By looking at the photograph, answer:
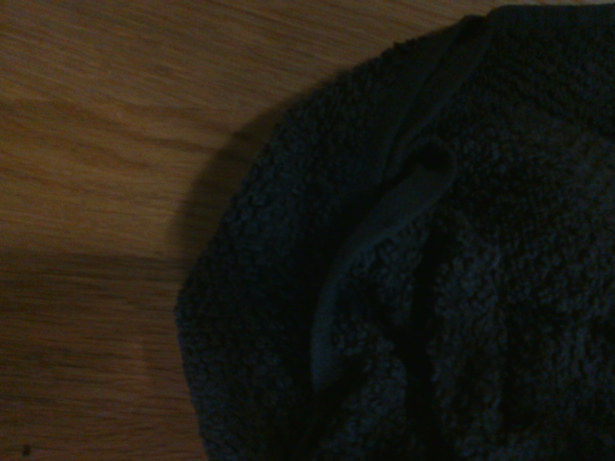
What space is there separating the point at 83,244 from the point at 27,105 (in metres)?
0.051

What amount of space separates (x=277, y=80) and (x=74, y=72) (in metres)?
0.068

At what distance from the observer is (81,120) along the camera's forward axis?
0.194 m

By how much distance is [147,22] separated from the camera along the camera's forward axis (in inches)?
7.77

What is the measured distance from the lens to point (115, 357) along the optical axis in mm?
185

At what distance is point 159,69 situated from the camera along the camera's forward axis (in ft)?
0.641

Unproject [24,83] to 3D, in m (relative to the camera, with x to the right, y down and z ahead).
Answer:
(-0.095, -0.047, 0.196)

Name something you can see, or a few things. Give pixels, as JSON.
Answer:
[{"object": "dark rag", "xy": [452, 279]}]

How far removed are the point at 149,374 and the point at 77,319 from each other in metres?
0.029

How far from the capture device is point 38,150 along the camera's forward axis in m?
0.194

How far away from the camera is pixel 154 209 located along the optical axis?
190 mm

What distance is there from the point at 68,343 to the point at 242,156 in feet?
0.267

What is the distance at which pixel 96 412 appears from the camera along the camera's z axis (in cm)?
18.3

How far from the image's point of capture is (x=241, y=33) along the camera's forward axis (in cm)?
19.6

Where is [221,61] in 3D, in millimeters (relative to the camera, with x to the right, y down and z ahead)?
(-29, -55, 195)
